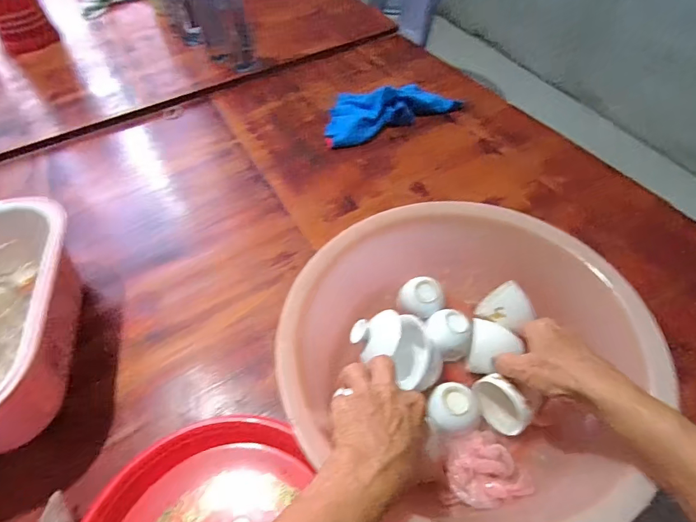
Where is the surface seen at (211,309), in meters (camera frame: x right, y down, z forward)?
(-0.176, 0.062, 0.550)

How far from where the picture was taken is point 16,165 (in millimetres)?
753

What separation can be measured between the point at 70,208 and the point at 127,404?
345 mm

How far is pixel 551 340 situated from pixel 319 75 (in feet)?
2.397

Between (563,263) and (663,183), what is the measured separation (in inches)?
49.69

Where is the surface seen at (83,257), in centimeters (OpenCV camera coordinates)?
(-36.3, -0.5, 58.3)

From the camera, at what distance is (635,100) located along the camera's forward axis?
135.0cm

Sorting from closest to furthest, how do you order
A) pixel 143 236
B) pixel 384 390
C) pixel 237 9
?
1. pixel 384 390
2. pixel 143 236
3. pixel 237 9

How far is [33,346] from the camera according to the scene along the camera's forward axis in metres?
0.396

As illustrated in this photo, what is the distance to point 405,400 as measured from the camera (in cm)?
33.8

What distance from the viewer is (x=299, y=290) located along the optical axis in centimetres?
41.3

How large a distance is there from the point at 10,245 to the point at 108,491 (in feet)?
1.044

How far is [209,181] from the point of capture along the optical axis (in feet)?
2.305

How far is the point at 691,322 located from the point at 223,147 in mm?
720

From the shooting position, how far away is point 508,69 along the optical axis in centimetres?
181.5

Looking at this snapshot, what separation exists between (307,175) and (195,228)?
0.637 feet

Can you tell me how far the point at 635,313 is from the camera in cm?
38.3

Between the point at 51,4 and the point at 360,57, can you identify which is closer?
the point at 360,57

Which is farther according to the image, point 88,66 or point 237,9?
point 88,66

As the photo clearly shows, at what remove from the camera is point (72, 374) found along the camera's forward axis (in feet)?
1.661

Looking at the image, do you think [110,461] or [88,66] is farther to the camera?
[88,66]

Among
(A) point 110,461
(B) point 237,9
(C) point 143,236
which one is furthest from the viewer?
(B) point 237,9

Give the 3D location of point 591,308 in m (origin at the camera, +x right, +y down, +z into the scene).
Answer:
(0.237, 0.047, 0.416)
